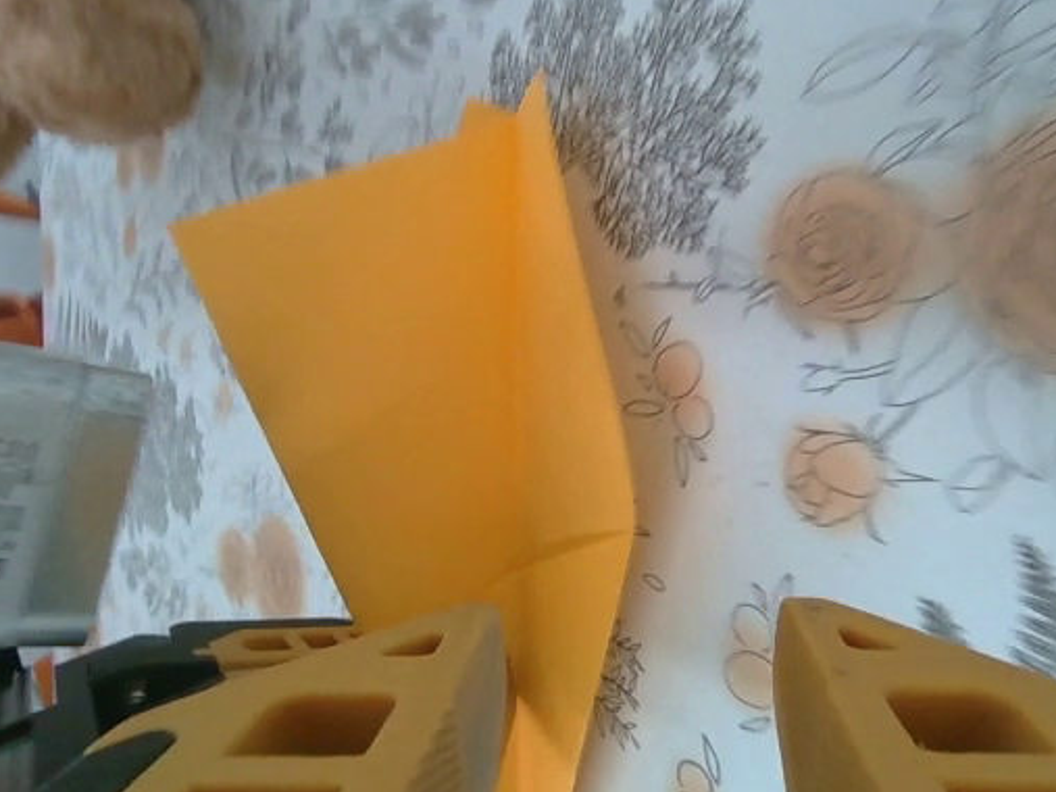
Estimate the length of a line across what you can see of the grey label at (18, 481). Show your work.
Physical span ≈ 3.1 cm
Endpoints: (18, 399), (18, 611)
Apparent span = 611 - 399 = 212 px
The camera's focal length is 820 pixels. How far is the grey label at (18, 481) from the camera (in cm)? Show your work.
Depth = focal length * physical span / apparent span = 820 * 3.1 / 212 = 12.0 cm
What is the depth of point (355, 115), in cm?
25.2
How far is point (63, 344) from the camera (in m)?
0.512
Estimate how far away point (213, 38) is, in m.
0.328
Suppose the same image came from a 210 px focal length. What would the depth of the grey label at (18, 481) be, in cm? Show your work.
Depth = focal length * physical span / apparent span = 210 * 3.1 / 212 = 3.1 cm
